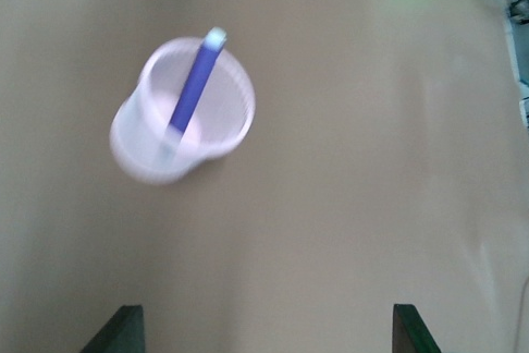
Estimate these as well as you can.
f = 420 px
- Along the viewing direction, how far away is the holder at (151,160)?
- 352 mm
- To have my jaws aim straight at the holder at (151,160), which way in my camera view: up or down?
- Up
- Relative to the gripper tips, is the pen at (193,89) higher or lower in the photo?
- Higher
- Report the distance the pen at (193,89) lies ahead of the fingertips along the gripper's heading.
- 147 mm
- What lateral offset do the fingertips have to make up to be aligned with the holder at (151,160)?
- 110 mm left
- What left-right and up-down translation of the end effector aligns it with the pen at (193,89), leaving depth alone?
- 64 mm left, 96 mm up
